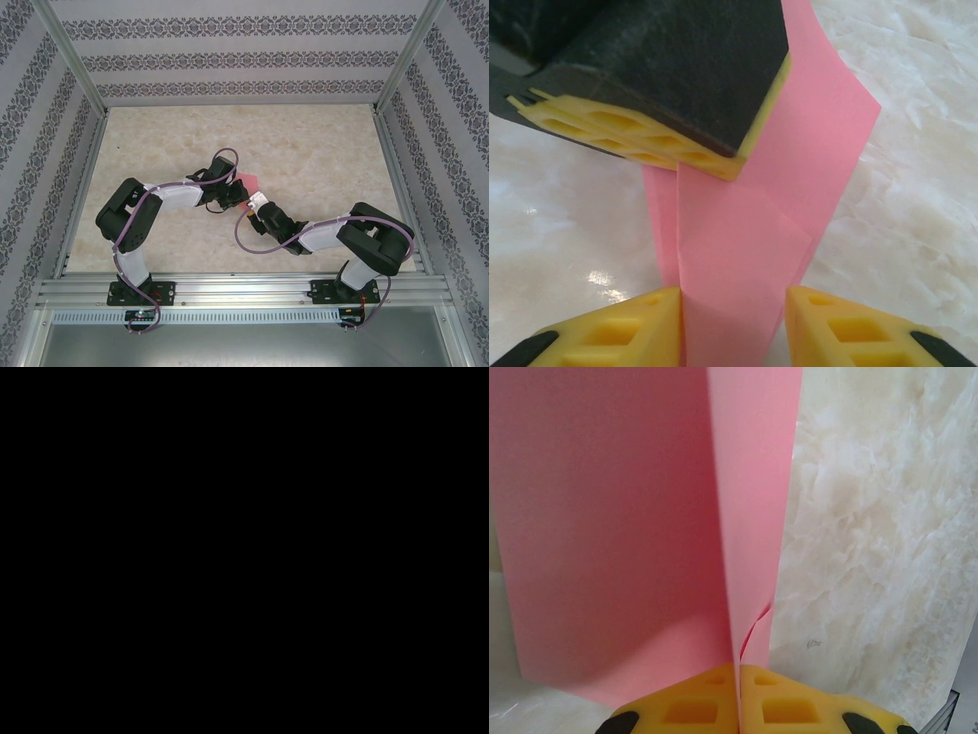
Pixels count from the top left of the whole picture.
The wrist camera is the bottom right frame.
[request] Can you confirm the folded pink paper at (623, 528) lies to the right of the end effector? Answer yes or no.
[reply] no
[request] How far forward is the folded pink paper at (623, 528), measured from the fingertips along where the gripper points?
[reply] About 0.013 metres.
